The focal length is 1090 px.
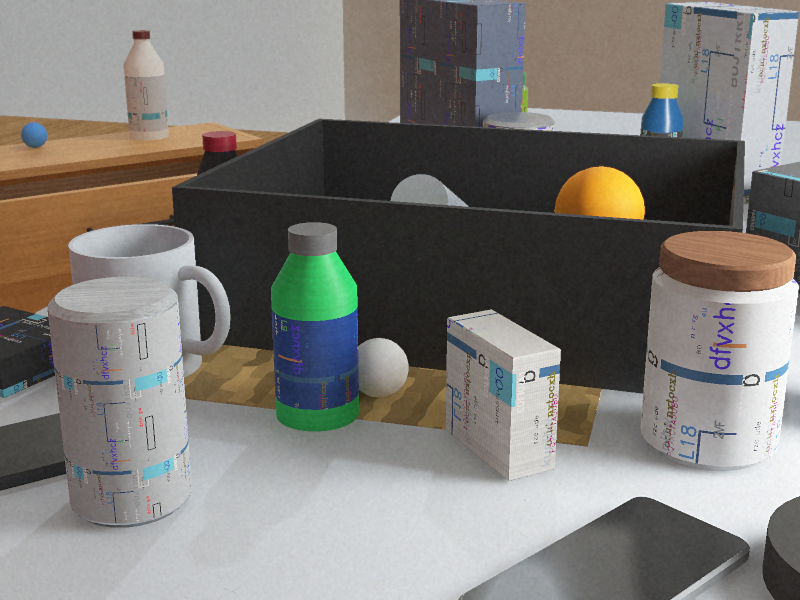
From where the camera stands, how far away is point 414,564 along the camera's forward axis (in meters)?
0.55

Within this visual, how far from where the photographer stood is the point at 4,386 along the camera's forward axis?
28.95 inches

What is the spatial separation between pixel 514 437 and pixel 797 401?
0.23 metres

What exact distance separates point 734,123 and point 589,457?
674 millimetres

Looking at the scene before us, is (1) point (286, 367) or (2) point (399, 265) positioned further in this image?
(2) point (399, 265)

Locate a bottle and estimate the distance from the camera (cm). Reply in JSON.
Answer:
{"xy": [315, 333], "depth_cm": 66.4}

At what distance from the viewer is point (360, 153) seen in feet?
3.47

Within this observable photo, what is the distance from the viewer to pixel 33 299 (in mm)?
1706

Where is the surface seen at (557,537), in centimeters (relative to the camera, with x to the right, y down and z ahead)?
(8.3, 12.5, 57.1)

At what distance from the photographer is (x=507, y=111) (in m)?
1.18

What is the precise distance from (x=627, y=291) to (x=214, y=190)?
11.85 inches

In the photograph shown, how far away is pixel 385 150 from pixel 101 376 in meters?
0.55

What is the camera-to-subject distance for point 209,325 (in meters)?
0.82

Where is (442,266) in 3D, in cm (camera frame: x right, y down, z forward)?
(2.9, -2.3, 75.3)

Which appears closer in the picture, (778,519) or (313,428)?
(778,519)

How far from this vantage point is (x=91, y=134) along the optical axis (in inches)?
229.73

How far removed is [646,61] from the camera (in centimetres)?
419.8

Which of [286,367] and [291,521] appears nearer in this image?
[291,521]

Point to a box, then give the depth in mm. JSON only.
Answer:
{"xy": [732, 75], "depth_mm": 1200}
